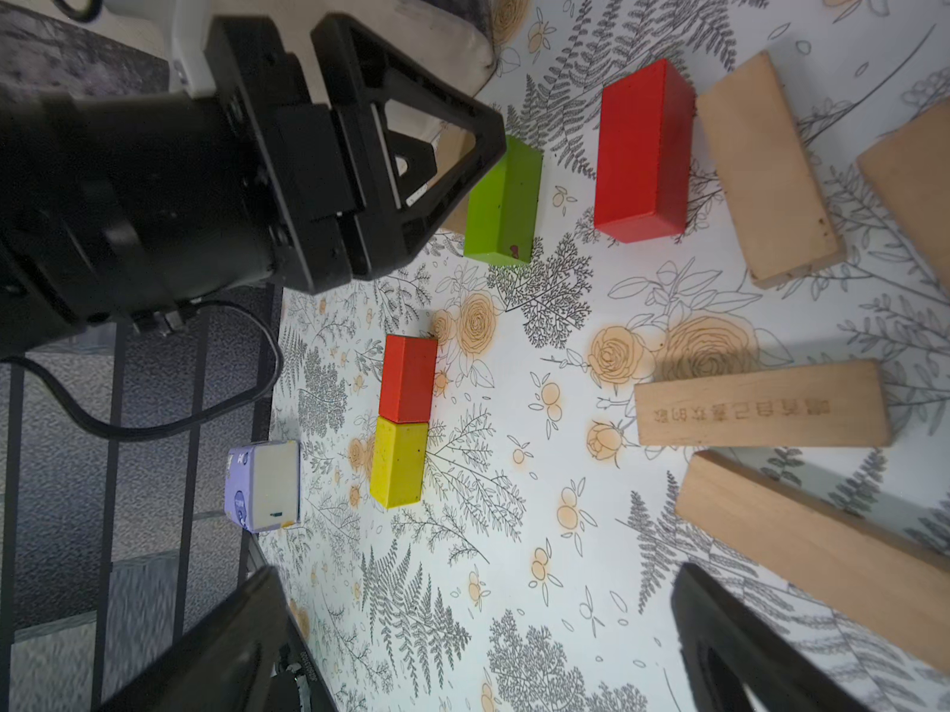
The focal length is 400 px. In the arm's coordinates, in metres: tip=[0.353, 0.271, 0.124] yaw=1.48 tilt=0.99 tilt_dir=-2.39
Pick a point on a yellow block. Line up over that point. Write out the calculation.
Yellow block: at (402, 441)
Going straight down, the gripper lands at: (678, 511)
Error right in the image ~ -0.185 m
Error up in the image ~ 0.018 m
Image right, in the arm's axes = (cos(yaw), sin(yaw)) = (cos(1.48), sin(1.48)) = (0.091, 0.996)
Image up, in the arm's axes = (-sin(yaw), cos(yaw)) = (-0.996, 0.091)
Move = error right * image right + error up * image up = -0.185 * (0.091, 0.996) + 0.018 * (-0.996, 0.091) = (-0.035, -0.183) m
New position = tip + move = (0.353, 0.271) + (-0.035, -0.183) = (0.318, 0.088) m
Distance to move = sqrt((-0.035)**2 + (-0.183)**2) = 0.186 m
Lined up before the move (within 0.02 m)? 0.186 >= 0.02, so no
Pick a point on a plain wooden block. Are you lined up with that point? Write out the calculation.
Plain wooden block: at (896, 587)
Going straight down, the gripper lands at: (678, 511)
Error right in the image ~ 0.064 m
Error up in the image ~ -0.006 m
Image right, in the arm's axes = (cos(yaw), sin(yaw)) = (cos(1.48), sin(1.48)) = (0.091, 0.996)
Image up, in the arm's axes = (-sin(yaw), cos(yaw)) = (-0.996, 0.091)
Move = error right * image right + error up * image up = 0.064 * (0.091, 0.996) + (-0.006) * (-0.996, 0.091) = (0.012, 0.063) m
New position = tip + move = (0.353, 0.271) + (0.012, 0.063) = (0.365, 0.334) m
Distance to move = sqrt(0.012**2 + 0.063**2) = 0.064 m
Lined up (within 0.02 m)? 0.064 >= 0.02, so no
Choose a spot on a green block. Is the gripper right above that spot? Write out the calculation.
Green block: at (504, 196)
Going straight down, the gripper lands at: (678, 511)
Error right in the image ~ -0.073 m
Error up in the image ~ 0.150 m
Image right, in the arm's axes = (cos(yaw), sin(yaw)) = (cos(1.48), sin(1.48)) = (0.091, 0.996)
Image up, in the arm's axes = (-sin(yaw), cos(yaw)) = (-0.996, 0.091)
Move = error right * image right + error up * image up = -0.073 * (0.091, 0.996) + 0.150 * (-0.996, 0.091) = (-0.156, -0.059) m
New position = tip + move = (0.353, 0.271) + (-0.156, -0.059) = (0.197, 0.212) m
Distance to move = sqrt((-0.156)**2 + (-0.059)**2) = 0.167 m
Lined up (within 0.02 m)? 0.167 >= 0.02, so no
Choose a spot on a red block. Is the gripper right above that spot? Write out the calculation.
Red block: at (647, 102)
Going straight down, the gripper lands at: (678, 511)
Error right in the image ~ 0.010 m (measured parallel to the ground, though from here the point appears left of the landing spot)
Error up in the image ~ 0.154 m
Image right, in the arm's axes = (cos(yaw), sin(yaw)) = (cos(1.48), sin(1.48)) = (0.091, 0.996)
Image up, in the arm's axes = (-sin(yaw), cos(yaw)) = (-0.996, 0.091)
Move = error right * image right + error up * image up = 0.010 * (0.091, 0.996) + 0.154 * (-0.996, 0.091) = (-0.152, 0.024) m
New position = tip + move = (0.353, 0.271) + (-0.152, 0.024) = (0.201, 0.295) m
Distance to move = sqrt((-0.152)**2 + 0.024**2) = 0.154 m
Lined up (within 0.02 m)? 0.154 >= 0.02, so no
